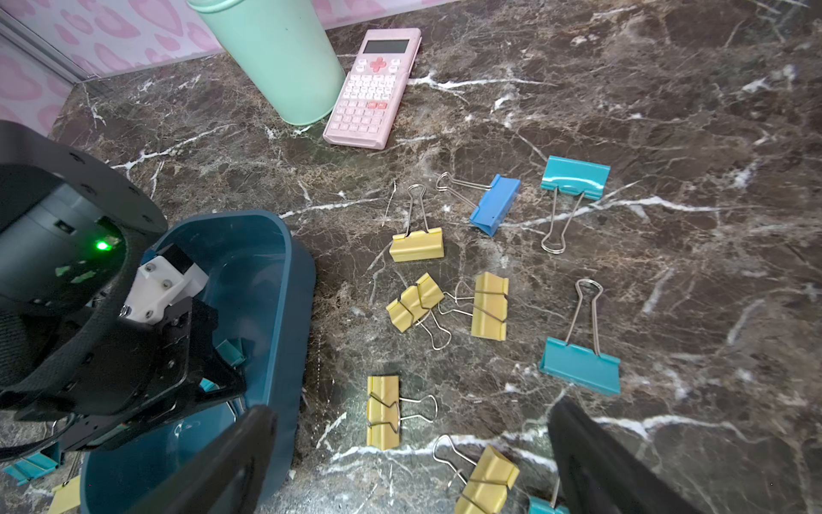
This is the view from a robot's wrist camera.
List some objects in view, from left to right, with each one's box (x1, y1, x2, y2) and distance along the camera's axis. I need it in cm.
1. blue plastic bin: [81, 211, 316, 514]; 32.0 cm
2. mint green cup: [187, 0, 345, 126]; 29.8 cm
3. pink calculator: [323, 28, 421, 149]; 34.1 cm
4. yellow binder clip: [366, 376, 438, 451]; 23.1 cm
5. yellow binder clip: [386, 273, 452, 351]; 25.5 cm
6. yellow binder clip: [389, 184, 444, 262]; 27.3 cm
7. yellow binder clip: [432, 435, 519, 514]; 20.6 cm
8. blue binder clip: [436, 172, 521, 236]; 26.8 cm
9. yellow binder clip: [438, 272, 509, 341]; 23.9 cm
10. blue binder clip: [539, 278, 620, 395]; 21.2 cm
11. blue binder clip: [541, 156, 611, 254]; 25.8 cm

